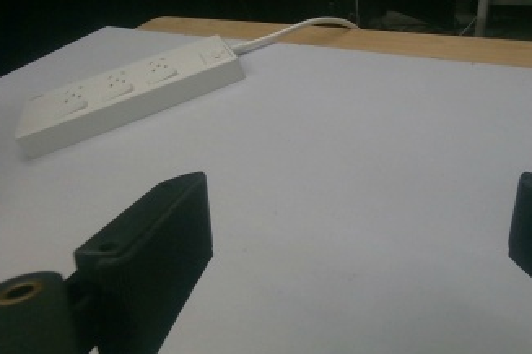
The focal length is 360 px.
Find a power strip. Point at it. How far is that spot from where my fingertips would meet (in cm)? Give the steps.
Where the fingertips would meet: pixel (347, 186), depth ~ 11.2 cm
Power strip: pixel (113, 98), depth ~ 34.4 cm
Forward = object depth - fingertip depth = 34.4 - 11.2 = 23.2 cm
Right of the fingertips ~ -21.1 cm
Down from the fingertips ~ -7.2 cm
Straight-line distance = sqrt(forward**2 + right**2 + down**2) = sqrt(23.2**2 + (-21.1)**2 + (-7.2)**2) = 32.2 cm
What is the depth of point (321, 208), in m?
0.228
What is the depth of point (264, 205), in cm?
23.8
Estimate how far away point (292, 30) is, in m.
0.444
